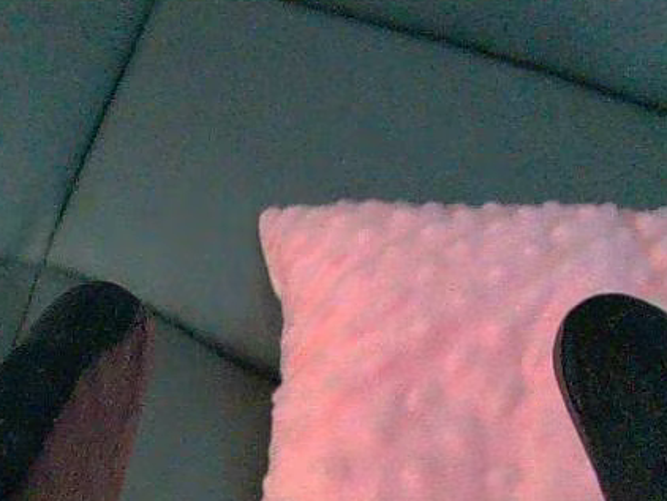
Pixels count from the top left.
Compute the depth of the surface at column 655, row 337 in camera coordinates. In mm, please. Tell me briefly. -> 86 mm.
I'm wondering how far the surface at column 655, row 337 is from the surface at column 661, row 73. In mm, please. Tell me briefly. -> Somewhere around 417 mm.
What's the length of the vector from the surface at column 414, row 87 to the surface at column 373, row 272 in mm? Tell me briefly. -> Approximately 176 mm.
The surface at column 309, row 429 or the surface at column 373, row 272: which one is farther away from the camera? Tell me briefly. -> That's the surface at column 373, row 272.
